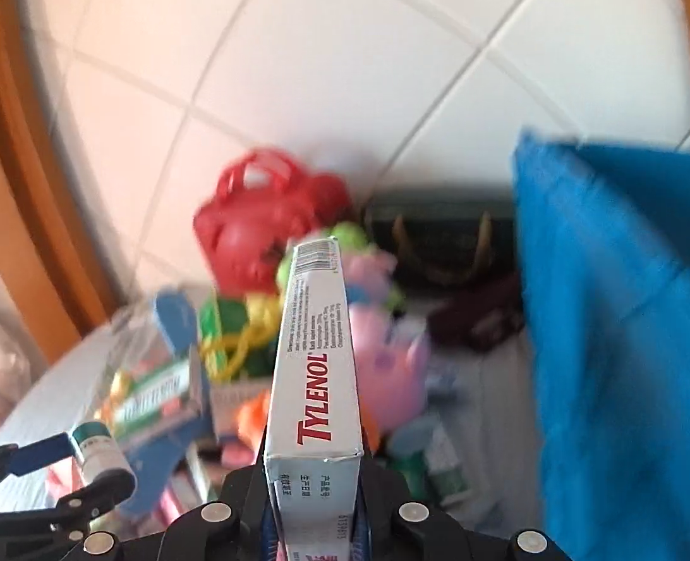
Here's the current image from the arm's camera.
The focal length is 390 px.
What's the range from the camera to the spot at pixel <163, 471>, in cm? Round it. Answer: 31 centimeters
How far away does the spot at pixel <570, 346> sit from the point where this was shot, in cm? Round it. Answer: 21 centimeters
Estimate the true distance between the spot at pixel <505, 159> and the spot at pixel <67, 313>. (Unit: cm) Round it. Answer: 117 centimeters
I'd like the distance from the camera to the spot at pixel <213, 480>. (Unit: cm) Round it. Answer: 30 centimeters
How far is the spot at pixel <67, 313> from me, looking through this camera, in cm? Round it. Answer: 92 centimeters
Calculate the distance from the spot at pixel <210, 80> to the spot at pixel <204, 518>. (Unit: cm) Round it. Answer: 82 centimeters
What's the depth of the spot at pixel <204, 518> in this frame, in cm? Round it. Answer: 7 centimeters
